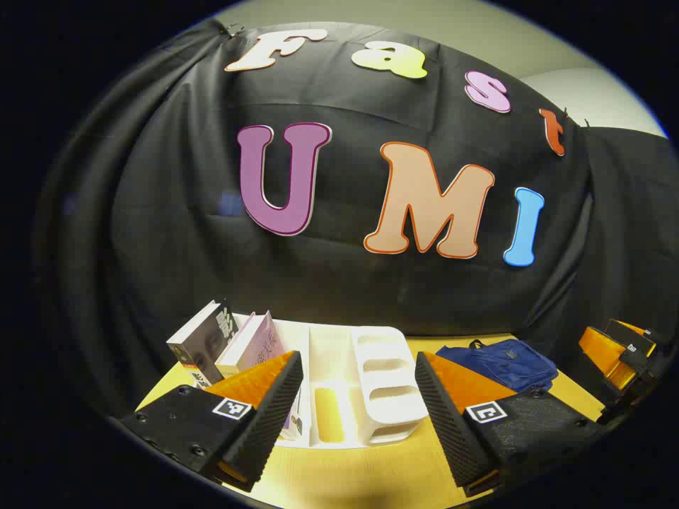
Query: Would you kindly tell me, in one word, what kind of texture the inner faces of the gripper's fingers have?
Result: Ridged
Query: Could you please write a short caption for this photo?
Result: A two-jawed gripper faces a yellow table with books and white holders, in front of a dark cloth decorated with colourful letters.
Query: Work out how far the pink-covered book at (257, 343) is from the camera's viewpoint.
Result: Maybe 0.275 m.
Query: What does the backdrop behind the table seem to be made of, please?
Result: Dark fabric
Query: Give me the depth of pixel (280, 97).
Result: It's roughly 0.406 m from the lens.
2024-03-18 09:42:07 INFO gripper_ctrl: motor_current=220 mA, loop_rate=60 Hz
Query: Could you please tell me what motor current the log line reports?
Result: The log line reports a motor current of 220 mA.
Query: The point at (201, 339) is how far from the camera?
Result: Depth: 0.241 m.
